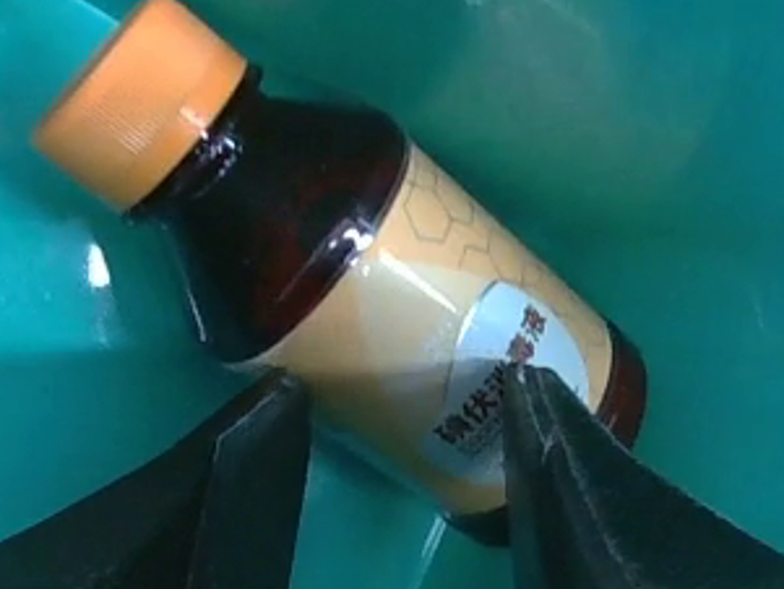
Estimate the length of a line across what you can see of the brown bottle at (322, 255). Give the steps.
Physical size ~ 7.1 cm
Opposite edges: (102, 53), (495, 414)
Apparent size = sqrt((495 - 102)**2 + (414 - 53)**2) = 534 px
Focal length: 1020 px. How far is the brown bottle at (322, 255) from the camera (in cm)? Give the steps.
Distance from the camera = focal length * physical size / apparent size = 1020 * 7.1 / 534 = 13.6 cm
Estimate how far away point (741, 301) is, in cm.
14.8
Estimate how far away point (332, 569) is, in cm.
18.8
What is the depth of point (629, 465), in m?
0.10
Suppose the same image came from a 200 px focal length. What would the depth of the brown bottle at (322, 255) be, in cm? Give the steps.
Distance from the camera = focal length * physical size / apparent size = 200 * 7.1 / 534 = 2.7 cm
